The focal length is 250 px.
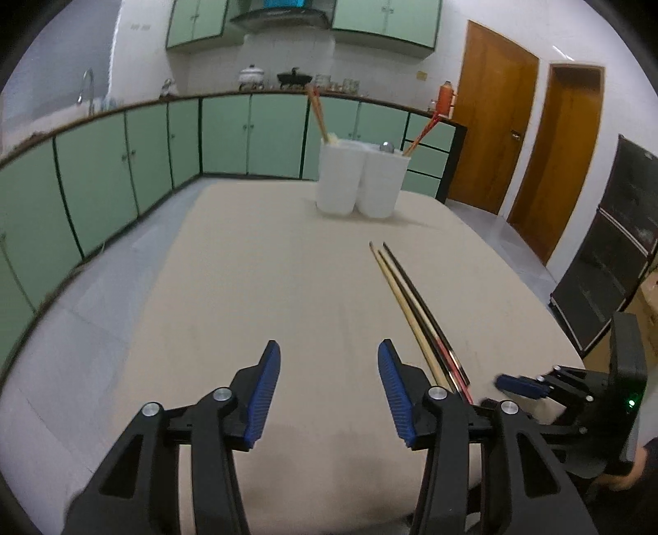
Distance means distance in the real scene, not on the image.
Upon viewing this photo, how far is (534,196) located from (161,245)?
3.281 metres

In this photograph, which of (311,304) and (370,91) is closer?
(311,304)

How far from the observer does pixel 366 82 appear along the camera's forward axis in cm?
174.2

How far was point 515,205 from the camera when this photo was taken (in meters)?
2.082

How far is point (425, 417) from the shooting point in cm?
6.6

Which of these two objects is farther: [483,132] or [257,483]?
[483,132]

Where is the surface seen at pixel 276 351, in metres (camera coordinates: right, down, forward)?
(-0.024, 0.033, 0.114)

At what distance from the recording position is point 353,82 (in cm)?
145.4

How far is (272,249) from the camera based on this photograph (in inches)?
12.69

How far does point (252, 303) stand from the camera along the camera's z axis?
0.810 ft

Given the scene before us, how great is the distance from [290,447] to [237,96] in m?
2.167

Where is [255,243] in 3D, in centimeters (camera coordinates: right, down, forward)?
(-10.0, -5.0, 33.0)

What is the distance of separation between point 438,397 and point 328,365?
0.144 metres

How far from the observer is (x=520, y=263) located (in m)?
1.524

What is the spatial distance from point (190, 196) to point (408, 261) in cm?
184.4

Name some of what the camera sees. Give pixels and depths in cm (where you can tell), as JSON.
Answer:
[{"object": "beige table", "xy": [255, 288], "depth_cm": 26.3}, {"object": "dark appliance", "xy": [617, 255]}, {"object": "spoon", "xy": [387, 144], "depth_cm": 41.4}]

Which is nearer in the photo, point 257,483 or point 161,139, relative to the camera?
point 257,483

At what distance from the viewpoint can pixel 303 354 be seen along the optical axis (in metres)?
0.210
